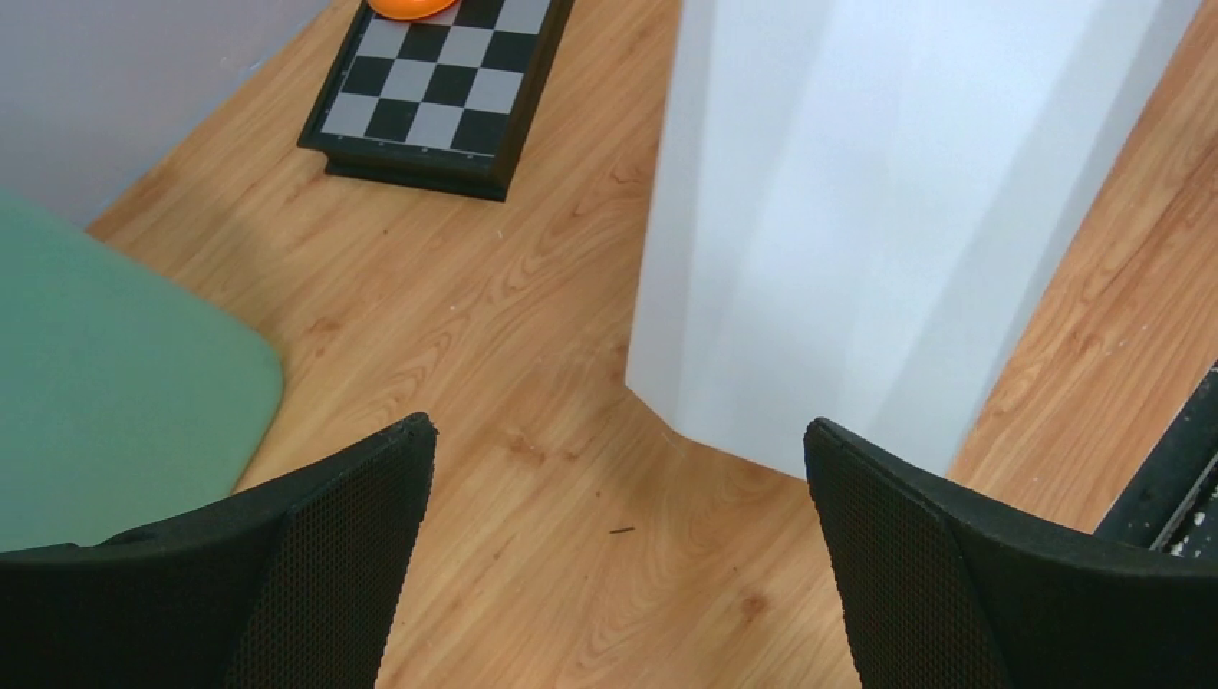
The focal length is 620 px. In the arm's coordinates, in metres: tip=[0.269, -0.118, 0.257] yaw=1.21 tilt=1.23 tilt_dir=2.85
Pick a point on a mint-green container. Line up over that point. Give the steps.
Mint-green container: pixel (141, 381)
Spot straight below the gripper: (688, 518)
Error right in the picture ≈ -0.274 m
Error up in the picture ≈ 0.055 m
Picture right, in the arm's axes = (cos(yaw), sin(yaw)) = (cos(1.21), sin(1.21)) = (0.353, 0.936)
Picture up, in the arm's axes = (-sin(yaw), cos(yaw)) = (-0.936, 0.353)
Move = error right * picture right + error up * picture up = -0.274 * (0.353, 0.936) + 0.055 * (-0.936, 0.353) = (-0.148, -0.237) m
Goal = tip + move = (0.269, -0.118) + (-0.148, -0.237) = (0.121, -0.355) m
Length of the move = sqrt((-0.148)^2 + (-0.237)^2) = 0.279 m
Lined up already (within 0.02 m)? 0.279 >= 0.02, so no
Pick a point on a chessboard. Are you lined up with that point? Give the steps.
Chessboard: pixel (420, 118)
Spot straight below the gripper: (688, 518)
Error right in the picture ≈ -0.188 m
Error up in the picture ≈ 0.277 m
Picture right, in the arm's axes = (cos(yaw), sin(yaw)) = (cos(1.21), sin(1.21)) = (0.353, 0.936)
Picture up, in the arm's axes = (-sin(yaw), cos(yaw)) = (-0.936, 0.353)
Move = error right * picture right + error up * picture up = -0.188 * (0.353, 0.936) + 0.277 * (-0.936, 0.353) = (-0.326, -0.078) m
Goal = tip + move = (0.269, -0.118) + (-0.326, -0.078) = (-0.057, -0.196) m
Length of the move = sqrt((-0.326)^2 + (-0.078)^2) = 0.335 m
Lined up (within 0.02 m)? 0.335 >= 0.02, so no
